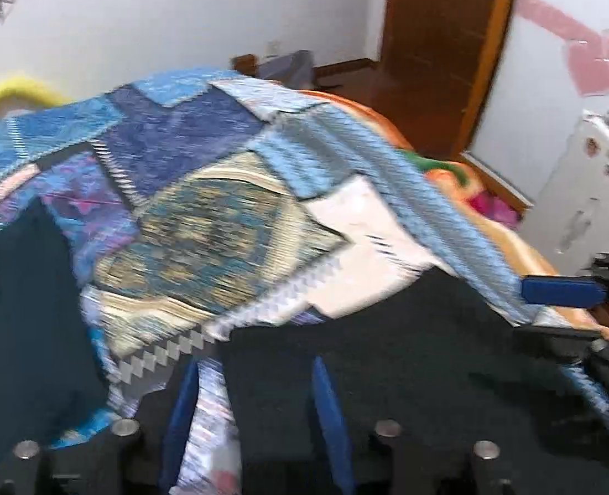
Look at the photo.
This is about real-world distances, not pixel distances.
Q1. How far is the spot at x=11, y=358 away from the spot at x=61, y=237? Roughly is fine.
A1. Roughly 15 cm.

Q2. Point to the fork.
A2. I can't tell, because I don't see any fork.

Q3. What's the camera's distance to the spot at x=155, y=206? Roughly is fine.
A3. Roughly 33 cm.

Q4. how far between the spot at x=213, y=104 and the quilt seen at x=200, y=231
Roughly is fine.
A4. Roughly 25 cm.

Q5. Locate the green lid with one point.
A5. I can't find the green lid in this picture.

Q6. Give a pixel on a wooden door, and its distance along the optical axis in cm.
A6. x=443, y=21, 152 cm

